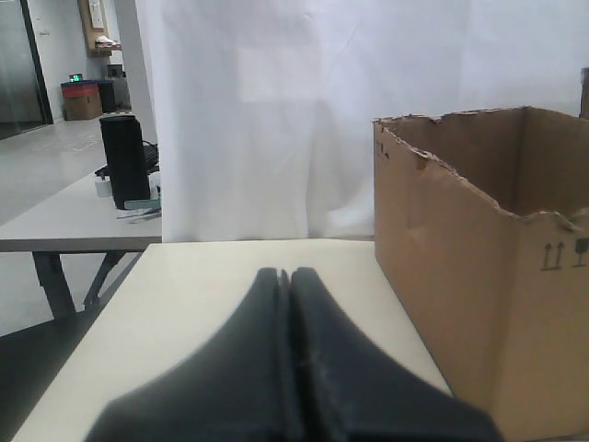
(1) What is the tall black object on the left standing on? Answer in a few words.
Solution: the grey-white table
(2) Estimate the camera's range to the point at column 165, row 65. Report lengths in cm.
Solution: 66.0 centimetres.
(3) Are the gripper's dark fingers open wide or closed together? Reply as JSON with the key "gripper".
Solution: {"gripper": "closed"}
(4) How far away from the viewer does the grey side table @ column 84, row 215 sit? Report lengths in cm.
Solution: 95.8 centimetres.
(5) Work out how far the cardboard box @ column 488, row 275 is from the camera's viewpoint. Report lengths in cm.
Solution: 31.3 centimetres.
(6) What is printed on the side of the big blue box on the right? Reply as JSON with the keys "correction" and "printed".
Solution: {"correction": "the big box on the right is brown, not blue", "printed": "upward arrows"}
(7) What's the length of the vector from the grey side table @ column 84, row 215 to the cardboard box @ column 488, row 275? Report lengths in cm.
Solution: 86.3 centimetres.
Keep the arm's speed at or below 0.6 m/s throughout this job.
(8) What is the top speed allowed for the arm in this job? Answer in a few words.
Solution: 0.6 m/s
